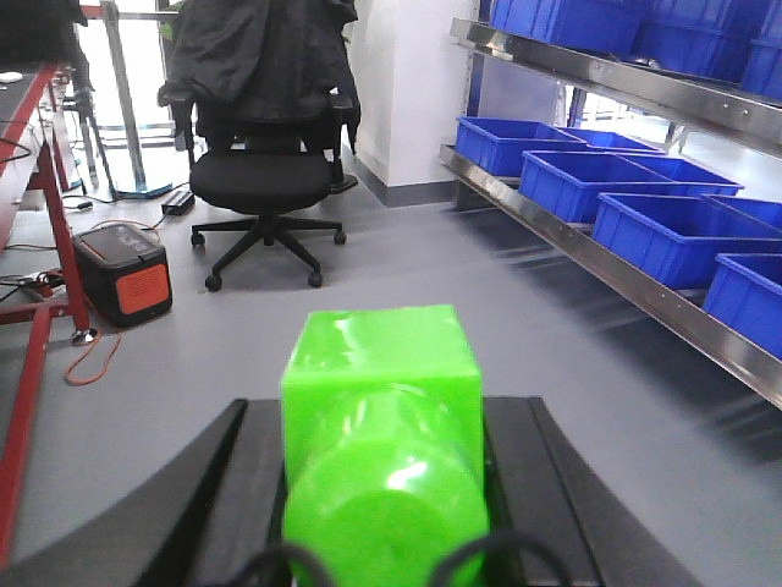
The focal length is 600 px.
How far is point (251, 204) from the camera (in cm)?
204.5
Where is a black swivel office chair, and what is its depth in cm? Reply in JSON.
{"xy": [263, 184], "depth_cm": 207.6}
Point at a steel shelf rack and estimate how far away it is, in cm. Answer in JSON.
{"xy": [611, 80], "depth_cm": 172.8}
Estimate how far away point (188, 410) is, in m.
1.678
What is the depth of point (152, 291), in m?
1.986
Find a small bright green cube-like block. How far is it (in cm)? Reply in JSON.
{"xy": [379, 391], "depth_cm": 9.4}
